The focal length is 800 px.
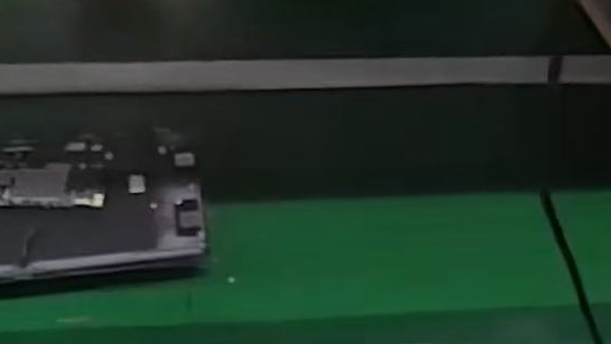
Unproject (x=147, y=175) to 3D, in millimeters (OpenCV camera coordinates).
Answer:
(-125, 3, 632)

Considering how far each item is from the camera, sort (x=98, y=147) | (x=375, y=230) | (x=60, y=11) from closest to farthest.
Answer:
(x=375, y=230)
(x=98, y=147)
(x=60, y=11)

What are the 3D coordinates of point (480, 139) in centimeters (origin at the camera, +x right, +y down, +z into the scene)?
(16.8, -3.1, 75.8)

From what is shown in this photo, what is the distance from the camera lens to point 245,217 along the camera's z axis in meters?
0.577

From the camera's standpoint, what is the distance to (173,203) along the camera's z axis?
0.607 meters

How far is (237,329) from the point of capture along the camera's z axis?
56.8cm

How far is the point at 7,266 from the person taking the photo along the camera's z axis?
55.1cm

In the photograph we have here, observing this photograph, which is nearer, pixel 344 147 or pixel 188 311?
pixel 188 311

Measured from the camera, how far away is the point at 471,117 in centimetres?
75.4

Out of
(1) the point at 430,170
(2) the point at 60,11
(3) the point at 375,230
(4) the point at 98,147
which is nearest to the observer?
(3) the point at 375,230

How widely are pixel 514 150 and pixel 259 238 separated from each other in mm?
301

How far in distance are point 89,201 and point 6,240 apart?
0.217ft

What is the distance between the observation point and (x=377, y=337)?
1.822 ft

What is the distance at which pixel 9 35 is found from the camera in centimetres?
113.3

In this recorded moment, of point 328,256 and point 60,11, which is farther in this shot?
point 60,11

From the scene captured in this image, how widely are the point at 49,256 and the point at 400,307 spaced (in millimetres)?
252

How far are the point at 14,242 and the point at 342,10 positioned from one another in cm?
65.6

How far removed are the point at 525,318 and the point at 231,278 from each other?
208 millimetres

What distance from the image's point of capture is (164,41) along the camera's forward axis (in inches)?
47.40

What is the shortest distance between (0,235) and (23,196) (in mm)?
40

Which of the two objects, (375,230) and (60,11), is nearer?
(375,230)

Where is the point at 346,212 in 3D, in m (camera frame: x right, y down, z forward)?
(0.030, 0.029, 0.570)

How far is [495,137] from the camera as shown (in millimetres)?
755
